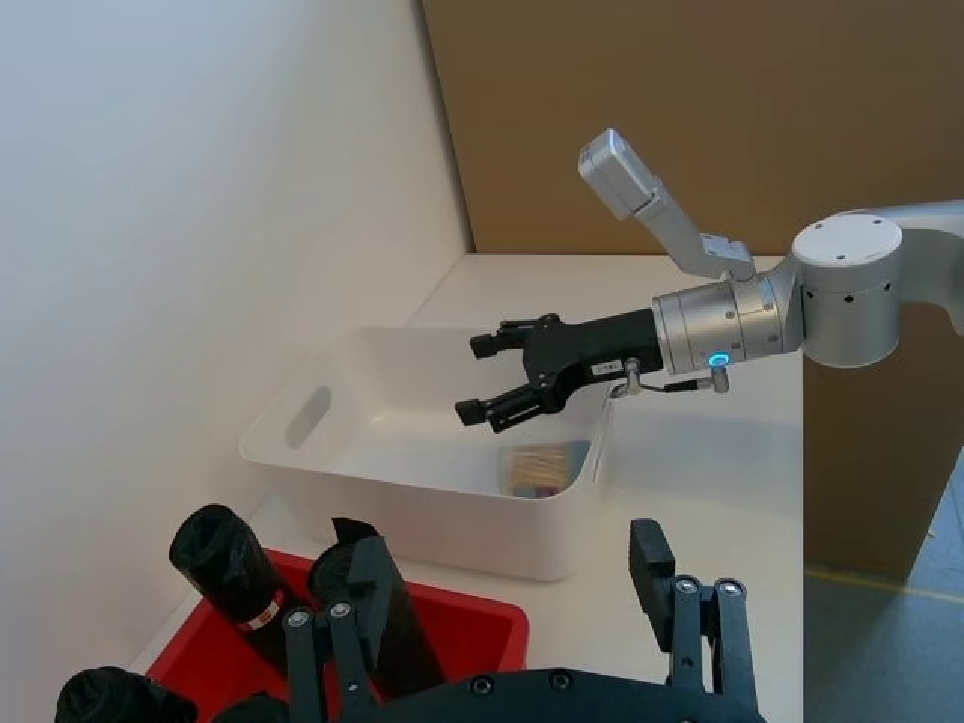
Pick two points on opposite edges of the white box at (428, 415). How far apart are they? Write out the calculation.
True size ≈ 21.6 cm
Endpoints: (404, 555), (444, 330)
Size in pixels = √((444 − 404)² + (555 − 330)²) = 229 px
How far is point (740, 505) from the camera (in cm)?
49.9
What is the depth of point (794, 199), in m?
0.75
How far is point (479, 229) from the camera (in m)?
0.94
